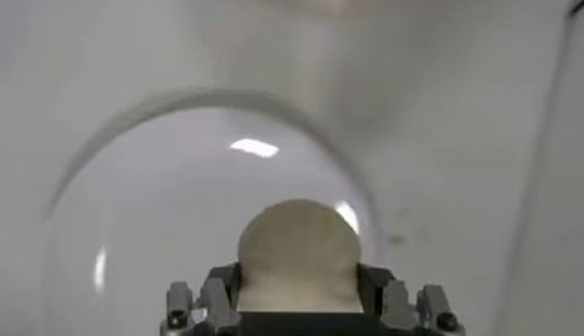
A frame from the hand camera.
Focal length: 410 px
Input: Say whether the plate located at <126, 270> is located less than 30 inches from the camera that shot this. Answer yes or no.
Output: Yes
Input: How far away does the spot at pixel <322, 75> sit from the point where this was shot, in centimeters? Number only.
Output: 42.6
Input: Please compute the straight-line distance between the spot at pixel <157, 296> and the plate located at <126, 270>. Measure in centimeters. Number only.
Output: 3.8
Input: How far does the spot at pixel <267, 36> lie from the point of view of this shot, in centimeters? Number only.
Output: 41.2
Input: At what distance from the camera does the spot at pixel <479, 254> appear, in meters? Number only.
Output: 0.478
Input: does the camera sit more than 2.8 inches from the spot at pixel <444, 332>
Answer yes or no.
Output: Yes
